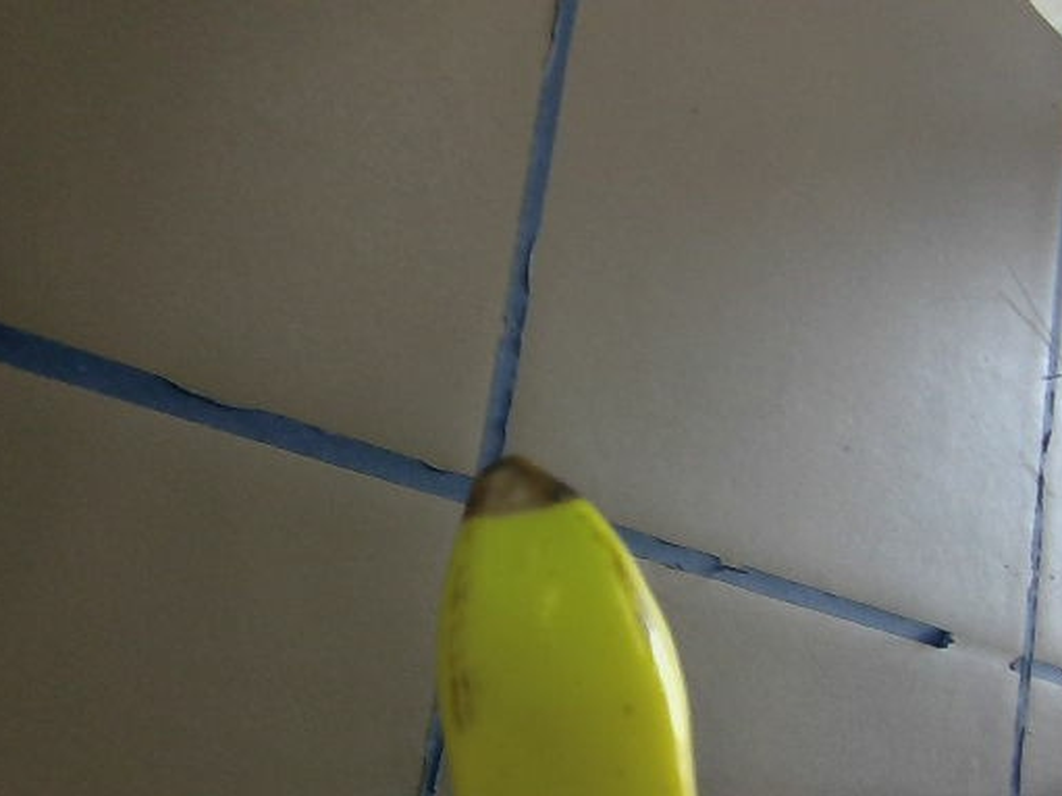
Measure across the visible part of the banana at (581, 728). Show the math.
True span: about 3.2 cm
Endpoints: (448, 741), (688, 719)
Span in pixels = sqrt((688 - 448)^2 + (741 - 719)^2) = 241 px
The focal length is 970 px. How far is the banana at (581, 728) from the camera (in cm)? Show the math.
Distance = focal length * true span / span in pixels = 970 * 3.2 / 241 = 12.9 cm
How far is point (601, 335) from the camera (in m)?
0.376
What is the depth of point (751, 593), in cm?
42.5
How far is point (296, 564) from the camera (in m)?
0.299
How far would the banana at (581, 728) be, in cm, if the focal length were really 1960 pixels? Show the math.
Distance = focal length * true span / span in pixels = 1960 * 3.2 / 241 = 26.0 cm
